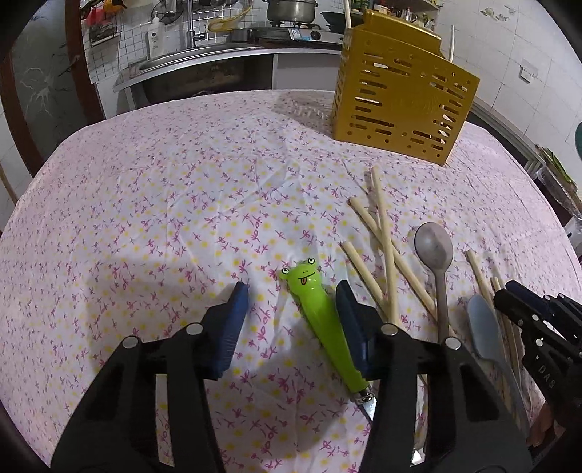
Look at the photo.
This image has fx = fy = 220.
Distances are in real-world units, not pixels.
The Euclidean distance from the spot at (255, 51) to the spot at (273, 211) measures 32.2in.
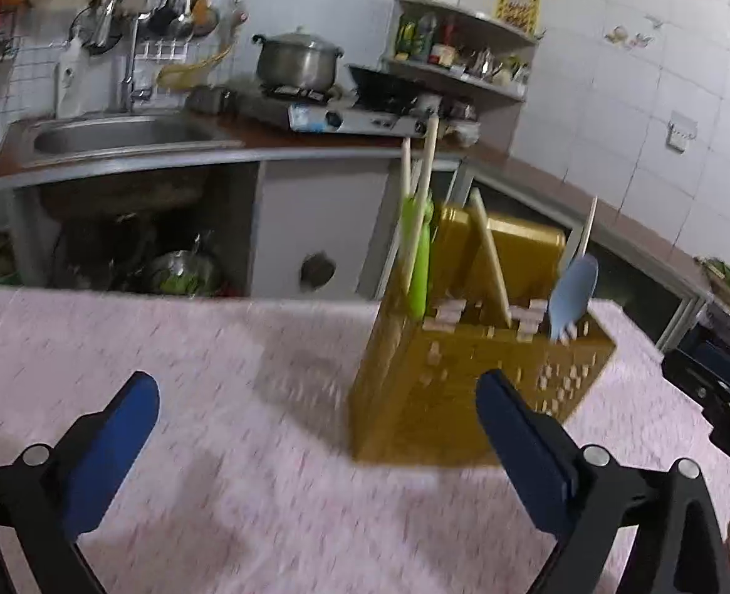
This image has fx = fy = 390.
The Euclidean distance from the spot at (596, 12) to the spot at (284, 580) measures 86.2in.
